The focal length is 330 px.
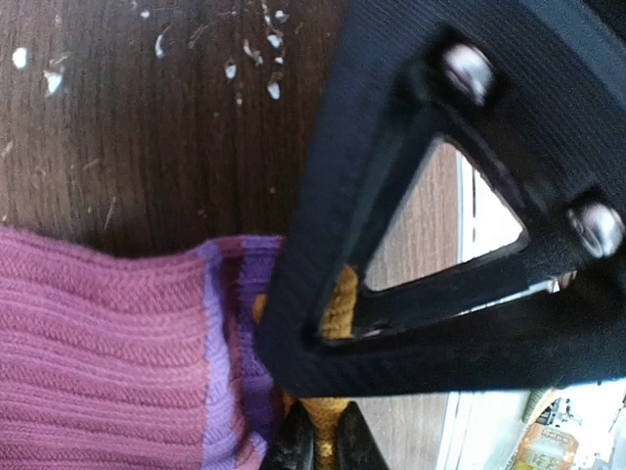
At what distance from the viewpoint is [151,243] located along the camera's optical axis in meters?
0.063

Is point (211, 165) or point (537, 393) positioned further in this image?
point (537, 393)

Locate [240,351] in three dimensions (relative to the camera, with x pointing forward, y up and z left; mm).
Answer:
(77, -26, 20)

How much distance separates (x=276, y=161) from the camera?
0.269 feet

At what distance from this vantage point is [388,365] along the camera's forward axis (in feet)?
0.157

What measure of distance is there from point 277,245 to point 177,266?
0.026 m

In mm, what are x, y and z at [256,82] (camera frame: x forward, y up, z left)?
(75, 41, 16)

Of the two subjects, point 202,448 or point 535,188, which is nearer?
point 535,188

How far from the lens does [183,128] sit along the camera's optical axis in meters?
0.065

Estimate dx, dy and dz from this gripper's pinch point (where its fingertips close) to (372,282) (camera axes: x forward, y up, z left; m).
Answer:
(0.021, 0.040, -0.017)

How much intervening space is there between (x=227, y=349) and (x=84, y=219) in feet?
0.141

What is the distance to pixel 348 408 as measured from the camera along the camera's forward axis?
0.083m

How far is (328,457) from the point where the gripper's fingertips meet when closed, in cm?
1.7

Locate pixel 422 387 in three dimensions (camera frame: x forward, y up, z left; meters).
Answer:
(0.045, -0.022, -0.015)

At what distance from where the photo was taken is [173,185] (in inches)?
2.56

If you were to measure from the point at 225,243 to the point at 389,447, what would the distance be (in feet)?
0.452

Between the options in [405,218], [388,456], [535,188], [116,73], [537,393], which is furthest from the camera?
[537,393]

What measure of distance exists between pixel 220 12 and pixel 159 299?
2.69 inches

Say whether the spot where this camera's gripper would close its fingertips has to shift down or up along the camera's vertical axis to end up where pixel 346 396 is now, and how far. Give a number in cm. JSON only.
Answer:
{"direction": "up", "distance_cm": 2.6}

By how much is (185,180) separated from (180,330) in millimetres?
32

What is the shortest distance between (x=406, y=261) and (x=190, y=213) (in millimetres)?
87

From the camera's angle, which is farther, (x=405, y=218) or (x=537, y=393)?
(x=537, y=393)

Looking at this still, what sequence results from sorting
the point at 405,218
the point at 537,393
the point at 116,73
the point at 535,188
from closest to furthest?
the point at 535,188 → the point at 116,73 → the point at 405,218 → the point at 537,393

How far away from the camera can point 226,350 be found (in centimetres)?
7.2

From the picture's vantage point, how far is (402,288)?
0.279ft

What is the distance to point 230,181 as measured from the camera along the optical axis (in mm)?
74

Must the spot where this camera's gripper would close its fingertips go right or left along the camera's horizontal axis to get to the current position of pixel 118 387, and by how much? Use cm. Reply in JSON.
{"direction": "left", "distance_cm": 4.4}
